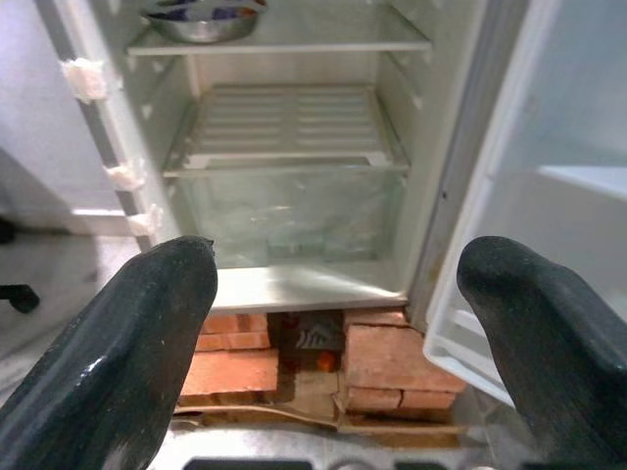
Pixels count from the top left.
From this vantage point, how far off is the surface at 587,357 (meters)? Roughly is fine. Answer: Approximately 0.06 meters.
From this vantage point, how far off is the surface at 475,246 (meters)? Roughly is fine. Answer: Approximately 0.10 meters.
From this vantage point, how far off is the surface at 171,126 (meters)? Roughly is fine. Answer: Approximately 0.64 meters.
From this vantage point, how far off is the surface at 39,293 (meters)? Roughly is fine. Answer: Approximately 1.00 meters.
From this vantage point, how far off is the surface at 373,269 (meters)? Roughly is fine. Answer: Approximately 0.77 meters.
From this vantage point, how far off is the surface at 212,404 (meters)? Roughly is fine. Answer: Approximately 0.78 meters.
